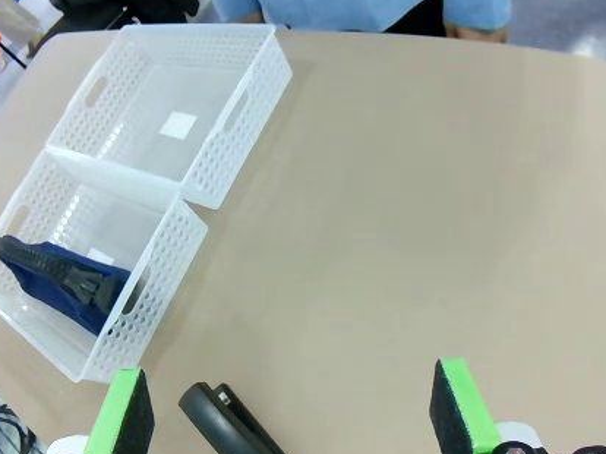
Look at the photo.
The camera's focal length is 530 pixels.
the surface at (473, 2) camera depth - 538mm
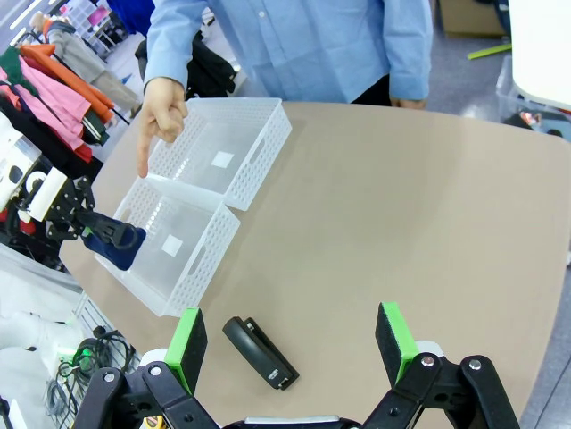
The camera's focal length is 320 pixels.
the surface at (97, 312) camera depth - 867mm
